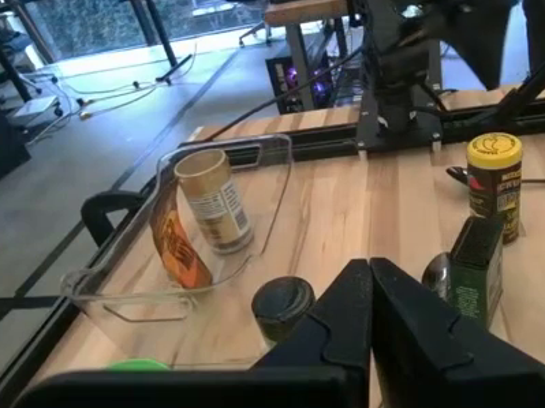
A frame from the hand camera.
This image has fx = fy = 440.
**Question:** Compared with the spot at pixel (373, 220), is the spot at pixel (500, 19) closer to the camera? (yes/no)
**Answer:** yes

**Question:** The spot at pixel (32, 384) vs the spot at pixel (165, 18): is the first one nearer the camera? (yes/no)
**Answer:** yes

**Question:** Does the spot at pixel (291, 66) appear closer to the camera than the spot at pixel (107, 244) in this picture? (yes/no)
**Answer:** no

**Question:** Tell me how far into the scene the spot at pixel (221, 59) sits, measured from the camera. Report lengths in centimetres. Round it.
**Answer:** 468 cm

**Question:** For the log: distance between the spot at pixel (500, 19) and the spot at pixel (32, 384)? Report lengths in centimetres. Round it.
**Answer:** 55 cm

